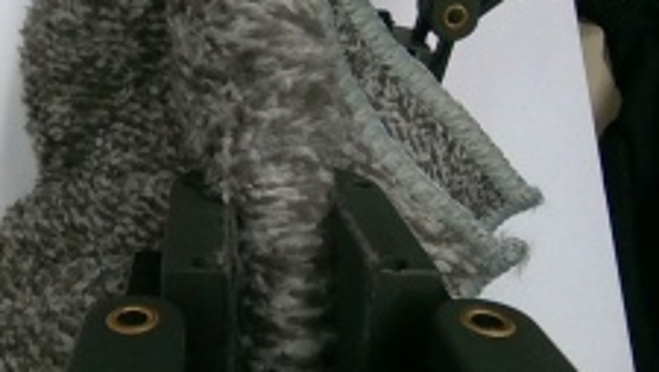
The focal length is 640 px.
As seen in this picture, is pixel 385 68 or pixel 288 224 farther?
pixel 385 68

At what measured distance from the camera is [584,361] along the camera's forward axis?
0.666 ft

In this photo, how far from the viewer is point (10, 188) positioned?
171 mm

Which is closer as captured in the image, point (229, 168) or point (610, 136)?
point (229, 168)

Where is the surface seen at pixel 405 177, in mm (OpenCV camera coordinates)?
(11, -1, 102)

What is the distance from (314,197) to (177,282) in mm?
25

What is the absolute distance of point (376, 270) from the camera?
76 mm

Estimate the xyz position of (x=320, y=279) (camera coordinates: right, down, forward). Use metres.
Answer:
(-0.002, 0.013, 0.088)

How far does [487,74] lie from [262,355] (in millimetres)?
160

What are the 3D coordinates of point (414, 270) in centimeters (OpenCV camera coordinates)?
(0.9, 1.0, 7.6)

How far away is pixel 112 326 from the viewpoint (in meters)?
0.065

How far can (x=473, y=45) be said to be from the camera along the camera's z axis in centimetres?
22.3

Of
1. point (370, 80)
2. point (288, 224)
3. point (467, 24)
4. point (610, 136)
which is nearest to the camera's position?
point (288, 224)

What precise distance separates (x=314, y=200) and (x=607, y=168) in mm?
265

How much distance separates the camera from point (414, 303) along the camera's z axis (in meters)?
0.077

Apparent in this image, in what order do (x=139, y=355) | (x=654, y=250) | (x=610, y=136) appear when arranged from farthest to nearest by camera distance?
(x=610, y=136)
(x=654, y=250)
(x=139, y=355)

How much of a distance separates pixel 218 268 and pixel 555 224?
0.527ft

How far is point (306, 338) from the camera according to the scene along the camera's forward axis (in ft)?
0.281

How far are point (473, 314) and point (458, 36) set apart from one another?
0.084 m

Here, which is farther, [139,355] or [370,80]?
[370,80]

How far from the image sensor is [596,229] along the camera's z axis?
21.6 cm

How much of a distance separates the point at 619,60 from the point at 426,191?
29.1cm

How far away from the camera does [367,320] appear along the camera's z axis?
77 millimetres
